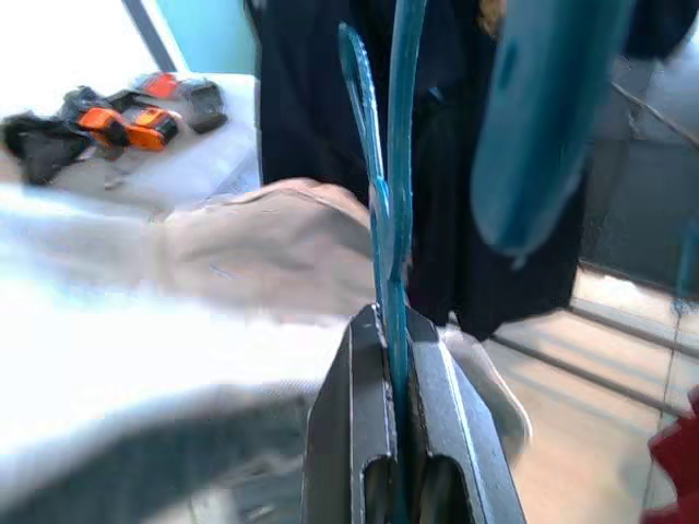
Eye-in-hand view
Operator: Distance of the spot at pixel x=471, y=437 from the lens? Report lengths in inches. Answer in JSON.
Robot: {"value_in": 2.6}
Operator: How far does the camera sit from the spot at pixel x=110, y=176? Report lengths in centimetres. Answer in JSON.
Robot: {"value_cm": 101.1}
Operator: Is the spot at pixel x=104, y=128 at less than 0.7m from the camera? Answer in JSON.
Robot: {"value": false}
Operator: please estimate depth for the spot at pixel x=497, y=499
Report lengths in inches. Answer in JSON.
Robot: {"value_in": 2.3}
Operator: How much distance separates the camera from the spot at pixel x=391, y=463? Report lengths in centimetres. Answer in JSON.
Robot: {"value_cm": 6.3}
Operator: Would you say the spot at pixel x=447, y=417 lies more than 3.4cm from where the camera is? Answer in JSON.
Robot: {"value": true}
